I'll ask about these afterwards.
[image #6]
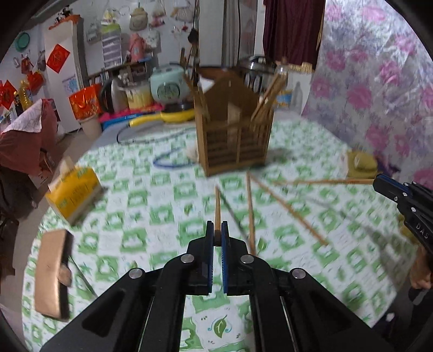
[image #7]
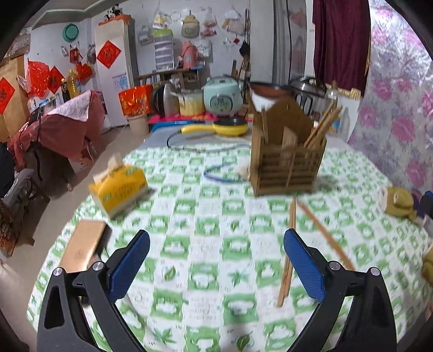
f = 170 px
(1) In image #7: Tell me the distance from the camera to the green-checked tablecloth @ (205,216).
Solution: 30.2 centimetres.
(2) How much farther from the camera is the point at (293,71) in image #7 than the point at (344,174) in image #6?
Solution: 144.0 centimetres.
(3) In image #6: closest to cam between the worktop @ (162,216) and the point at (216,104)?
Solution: The worktop @ (162,216).
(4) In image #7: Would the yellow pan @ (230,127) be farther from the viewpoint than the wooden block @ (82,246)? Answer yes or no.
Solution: Yes.
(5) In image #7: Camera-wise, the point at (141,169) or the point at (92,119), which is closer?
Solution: The point at (141,169).
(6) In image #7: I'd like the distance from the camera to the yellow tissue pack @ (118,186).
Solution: 28.9 centimetres.
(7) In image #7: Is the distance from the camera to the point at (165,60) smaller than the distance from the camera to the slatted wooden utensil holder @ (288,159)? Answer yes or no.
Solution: No.
